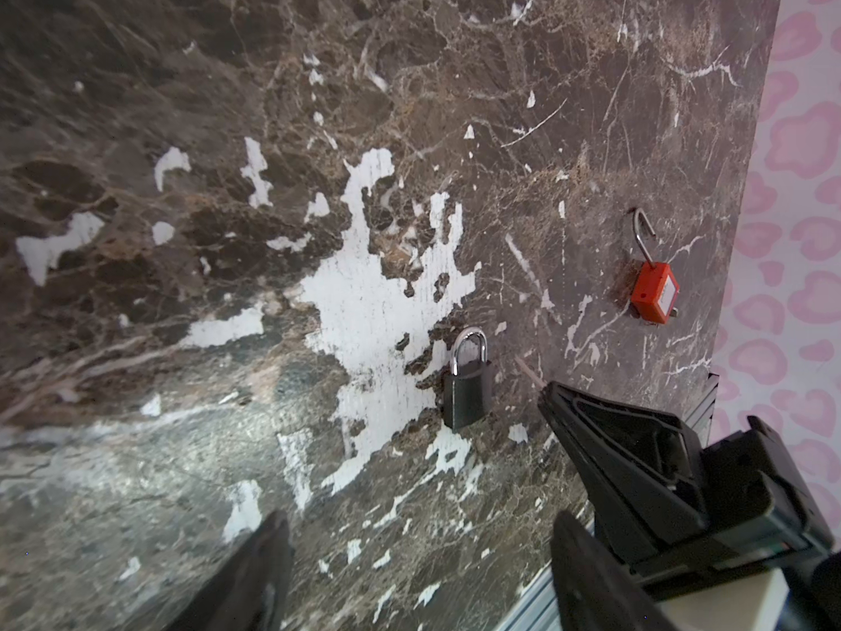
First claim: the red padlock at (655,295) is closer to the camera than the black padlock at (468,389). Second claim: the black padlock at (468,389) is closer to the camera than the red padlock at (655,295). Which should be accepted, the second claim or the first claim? the second claim
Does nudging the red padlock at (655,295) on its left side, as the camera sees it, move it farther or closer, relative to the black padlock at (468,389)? farther
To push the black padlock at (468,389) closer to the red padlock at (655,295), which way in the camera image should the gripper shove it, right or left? right
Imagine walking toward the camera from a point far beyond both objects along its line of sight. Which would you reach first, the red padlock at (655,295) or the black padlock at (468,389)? the red padlock
